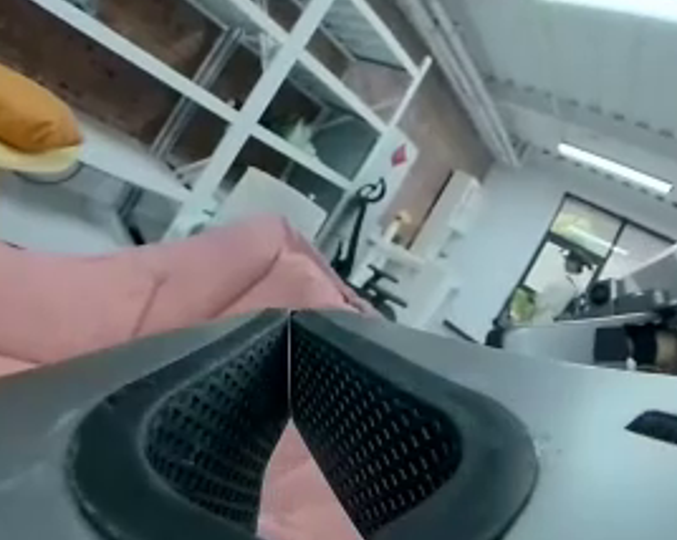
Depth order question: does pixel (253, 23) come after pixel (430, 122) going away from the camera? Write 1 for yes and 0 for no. 0
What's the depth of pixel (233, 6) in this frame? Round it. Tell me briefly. It's 1.3m away.
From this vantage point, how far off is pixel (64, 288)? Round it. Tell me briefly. Pixel (64, 288) sits about 0.6m away.
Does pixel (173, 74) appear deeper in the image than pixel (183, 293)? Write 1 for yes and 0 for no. 1
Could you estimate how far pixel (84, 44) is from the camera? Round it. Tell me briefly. That's 1.4m.
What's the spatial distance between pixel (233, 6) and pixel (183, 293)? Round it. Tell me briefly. About 1.3m.
